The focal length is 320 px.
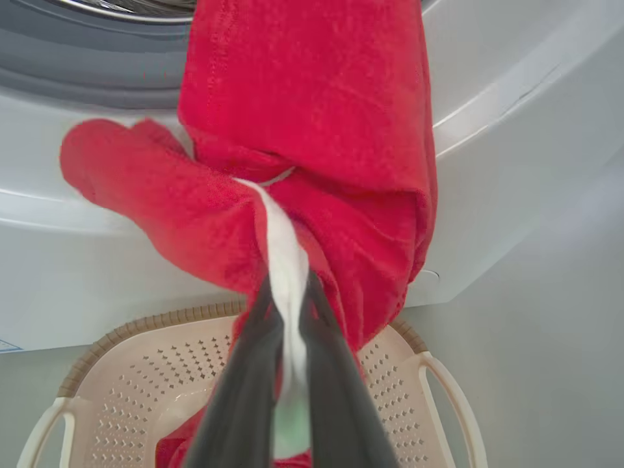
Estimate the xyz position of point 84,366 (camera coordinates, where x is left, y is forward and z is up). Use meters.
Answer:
(0.179, 0.228, -0.105)

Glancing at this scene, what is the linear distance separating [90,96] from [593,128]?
0.30m

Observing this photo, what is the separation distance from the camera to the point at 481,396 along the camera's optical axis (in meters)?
0.42

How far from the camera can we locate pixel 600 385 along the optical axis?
1.523 ft

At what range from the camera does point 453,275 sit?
13.94 inches

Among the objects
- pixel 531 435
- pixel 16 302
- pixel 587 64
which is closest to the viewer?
pixel 587 64

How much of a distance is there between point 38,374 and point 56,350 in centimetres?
3.0

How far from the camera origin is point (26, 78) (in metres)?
0.17

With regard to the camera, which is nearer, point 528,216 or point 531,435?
point 528,216

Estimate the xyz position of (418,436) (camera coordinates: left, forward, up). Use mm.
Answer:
(-94, 272, -178)

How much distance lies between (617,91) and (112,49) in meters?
0.28

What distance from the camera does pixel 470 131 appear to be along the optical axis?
0.21 meters

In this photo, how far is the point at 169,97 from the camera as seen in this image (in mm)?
188

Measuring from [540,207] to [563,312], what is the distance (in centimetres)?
39.1

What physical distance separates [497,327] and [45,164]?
1.875ft

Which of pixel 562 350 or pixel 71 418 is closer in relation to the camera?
pixel 71 418

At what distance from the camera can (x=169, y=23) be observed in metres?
0.16

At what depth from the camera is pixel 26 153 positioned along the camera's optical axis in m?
0.19

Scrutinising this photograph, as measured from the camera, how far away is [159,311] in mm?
310

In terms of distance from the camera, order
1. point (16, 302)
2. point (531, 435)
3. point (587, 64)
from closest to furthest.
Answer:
point (587, 64)
point (16, 302)
point (531, 435)

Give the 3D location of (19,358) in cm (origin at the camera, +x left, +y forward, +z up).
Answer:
(34.3, 33.0, -14.5)

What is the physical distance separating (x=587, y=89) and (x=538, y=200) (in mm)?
87

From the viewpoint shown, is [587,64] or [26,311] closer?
[587,64]
